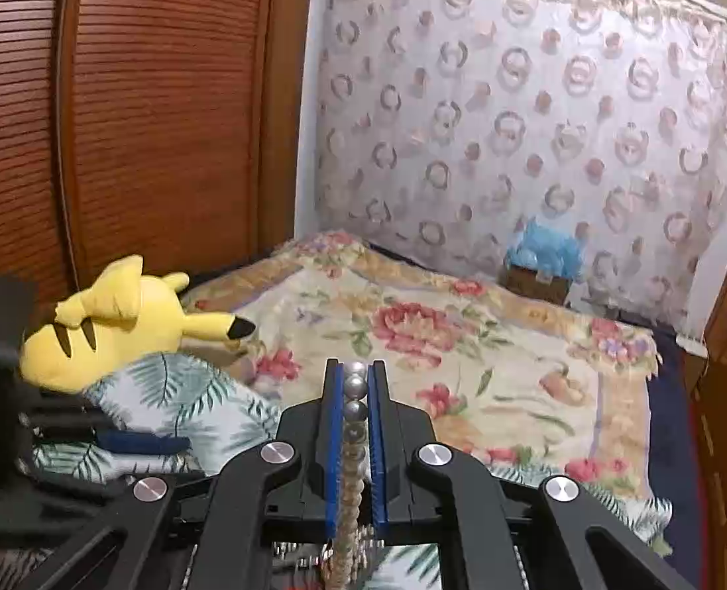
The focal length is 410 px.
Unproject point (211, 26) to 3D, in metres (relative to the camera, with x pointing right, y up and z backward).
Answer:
(-0.453, 0.800, -0.968)

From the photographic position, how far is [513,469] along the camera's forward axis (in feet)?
2.306

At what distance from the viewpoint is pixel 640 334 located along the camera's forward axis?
46.25 inches

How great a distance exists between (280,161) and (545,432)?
1.963 metres

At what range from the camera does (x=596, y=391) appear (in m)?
0.957

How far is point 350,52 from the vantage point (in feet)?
6.507

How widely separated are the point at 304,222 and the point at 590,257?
5.638 ft

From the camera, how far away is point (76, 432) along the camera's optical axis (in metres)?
0.193

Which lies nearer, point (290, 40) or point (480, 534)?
point (480, 534)

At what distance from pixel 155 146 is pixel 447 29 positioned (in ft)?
5.089

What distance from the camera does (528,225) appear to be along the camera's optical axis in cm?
192.9

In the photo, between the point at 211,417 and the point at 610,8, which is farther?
the point at 610,8

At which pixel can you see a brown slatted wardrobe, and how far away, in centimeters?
[27, 93], 61.5 centimeters

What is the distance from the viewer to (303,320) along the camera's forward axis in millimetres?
1155

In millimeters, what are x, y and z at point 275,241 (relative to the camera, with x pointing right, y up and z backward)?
(-393, 238, -1788)

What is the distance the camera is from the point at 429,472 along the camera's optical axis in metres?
0.076

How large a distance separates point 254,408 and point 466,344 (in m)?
0.791

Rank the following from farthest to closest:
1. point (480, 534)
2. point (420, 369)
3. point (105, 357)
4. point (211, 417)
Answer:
point (420, 369)
point (105, 357)
point (211, 417)
point (480, 534)

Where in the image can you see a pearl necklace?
(352, 463)
